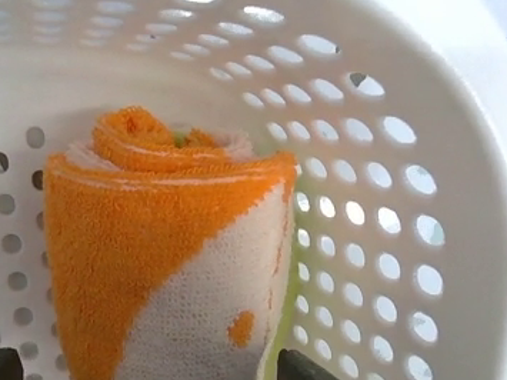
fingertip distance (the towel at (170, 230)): 2 in
